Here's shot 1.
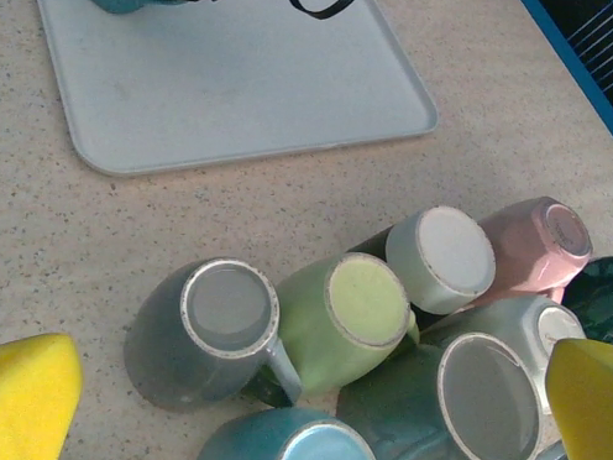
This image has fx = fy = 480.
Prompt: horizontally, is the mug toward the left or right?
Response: left

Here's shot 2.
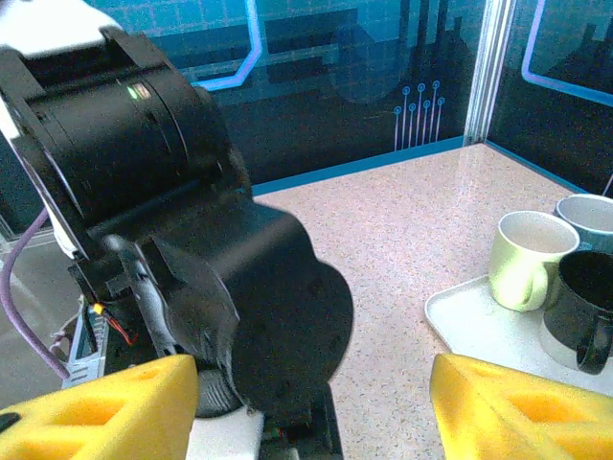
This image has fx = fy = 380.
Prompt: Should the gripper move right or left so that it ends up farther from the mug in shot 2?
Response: left

